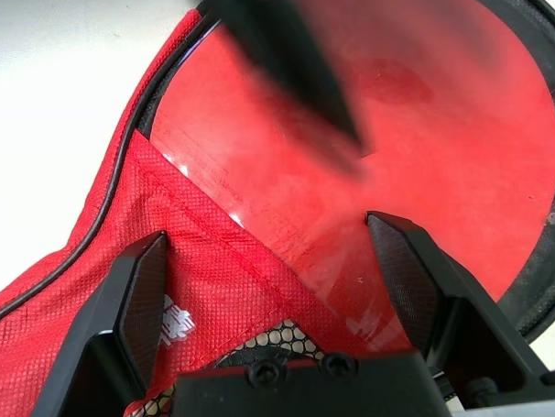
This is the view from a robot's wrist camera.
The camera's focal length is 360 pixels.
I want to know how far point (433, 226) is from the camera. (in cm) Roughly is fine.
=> 14 cm
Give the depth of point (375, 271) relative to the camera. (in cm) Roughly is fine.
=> 13 cm
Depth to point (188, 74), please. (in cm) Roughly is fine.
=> 14 cm
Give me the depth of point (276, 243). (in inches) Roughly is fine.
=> 5 in
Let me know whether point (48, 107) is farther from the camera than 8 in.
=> no
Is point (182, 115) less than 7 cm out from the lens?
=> no
